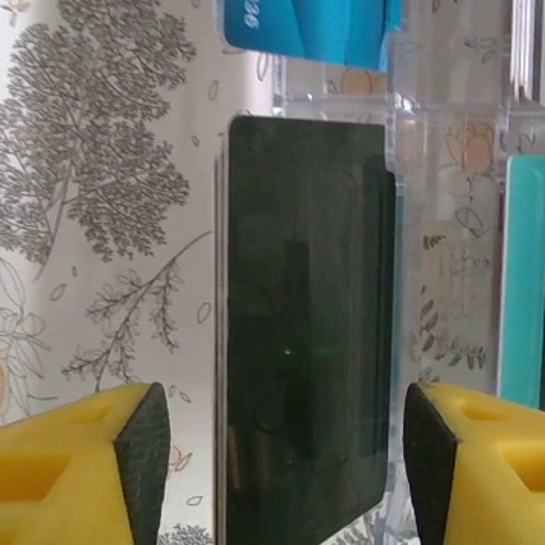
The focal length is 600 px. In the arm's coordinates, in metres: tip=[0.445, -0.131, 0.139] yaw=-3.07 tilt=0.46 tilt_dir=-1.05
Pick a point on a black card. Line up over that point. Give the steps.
Black card: at (308, 317)
Where the gripper would land: (304, 377)
Offset right in the picture: about 0.001 m
Offset up in the picture: about 0.011 m
Picture right, in the arm's axes = (cos(yaw), sin(yaw)) = (cos(-3.07), sin(-3.07)) = (-0.997, -0.072)
Picture up, in the arm's axes = (-sin(yaw), cos(yaw)) = (0.072, -0.997)
Move = offset right * picture right + offset up * picture up = 0.001 * (-0.997, -0.072) + 0.011 * (0.072, -0.997) = (0.000, -0.011) m
Target = tip + move = (0.445, -0.131) + (0.000, -0.011) = (0.445, -0.142) m
Distance to move = sqrt(0.000^2 + (-0.011)^2) = 0.011 m
Lined up to begin with (within 0.02 m)? 0.011 < 0.02, so yes
